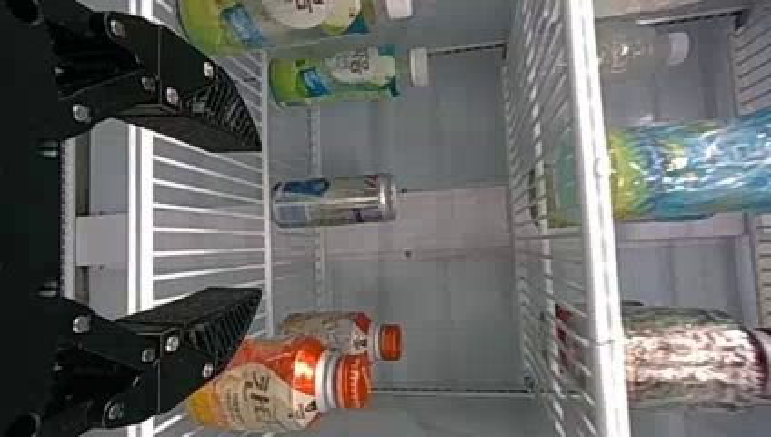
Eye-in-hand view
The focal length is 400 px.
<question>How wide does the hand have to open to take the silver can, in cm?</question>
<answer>4.9</answer>
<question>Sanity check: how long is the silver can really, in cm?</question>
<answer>13.4</answer>
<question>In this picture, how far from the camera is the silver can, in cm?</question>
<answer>41.5</answer>
